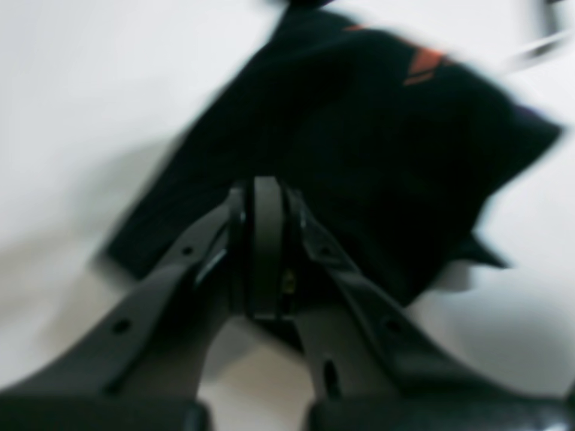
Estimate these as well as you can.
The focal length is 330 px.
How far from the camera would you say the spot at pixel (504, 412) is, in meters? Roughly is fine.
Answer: ~0.04 meters
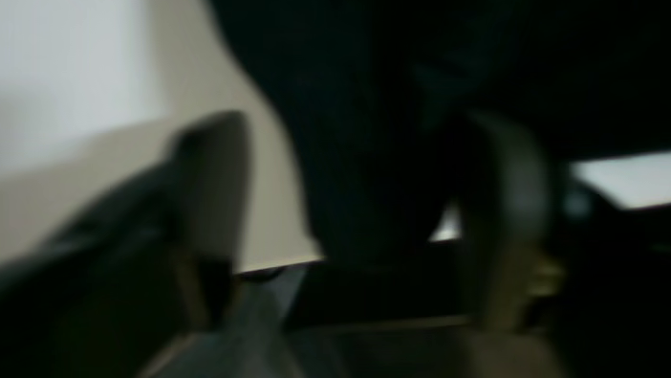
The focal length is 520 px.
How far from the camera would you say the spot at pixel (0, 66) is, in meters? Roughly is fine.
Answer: ~0.14 meters
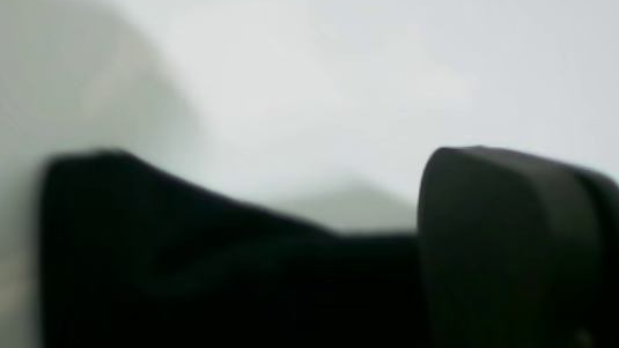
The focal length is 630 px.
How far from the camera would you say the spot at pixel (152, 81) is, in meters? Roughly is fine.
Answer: ~0.14 meters
